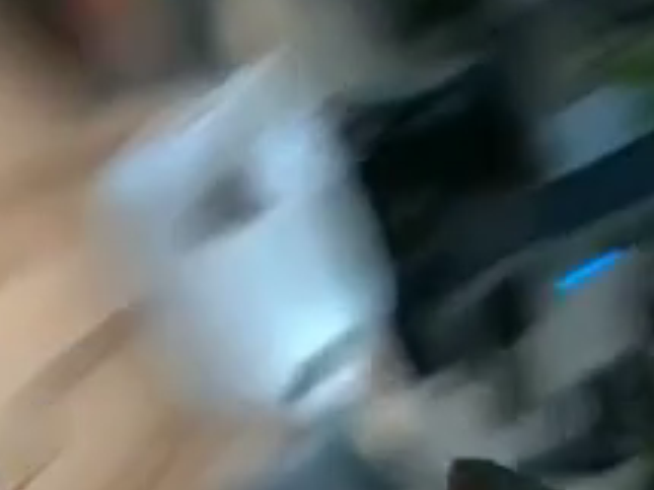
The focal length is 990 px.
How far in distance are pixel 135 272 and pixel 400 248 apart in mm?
219

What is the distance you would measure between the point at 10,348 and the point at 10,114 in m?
0.124

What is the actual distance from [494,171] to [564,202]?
1.518 feet

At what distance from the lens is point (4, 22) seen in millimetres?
503

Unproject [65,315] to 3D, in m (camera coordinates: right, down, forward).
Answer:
(-0.136, 0.036, 0.499)

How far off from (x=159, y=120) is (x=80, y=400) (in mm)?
209

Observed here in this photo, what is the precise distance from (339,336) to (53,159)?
242mm

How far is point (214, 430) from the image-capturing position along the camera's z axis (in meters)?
0.615

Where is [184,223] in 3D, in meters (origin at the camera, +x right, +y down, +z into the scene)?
(-0.080, -0.012, 0.545)

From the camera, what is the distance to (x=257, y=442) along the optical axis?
0.653 m

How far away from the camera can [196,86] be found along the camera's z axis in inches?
22.14

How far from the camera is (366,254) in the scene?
28.54 inches

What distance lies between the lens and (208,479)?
59.9 cm

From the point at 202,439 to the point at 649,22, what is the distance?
2.380 feet

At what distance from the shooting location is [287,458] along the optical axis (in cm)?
66.4

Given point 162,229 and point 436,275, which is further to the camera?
point 436,275

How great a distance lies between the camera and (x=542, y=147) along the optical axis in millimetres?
1134

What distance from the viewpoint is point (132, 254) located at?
0.567m

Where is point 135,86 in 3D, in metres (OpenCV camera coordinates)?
(-0.109, -0.089, 0.553)
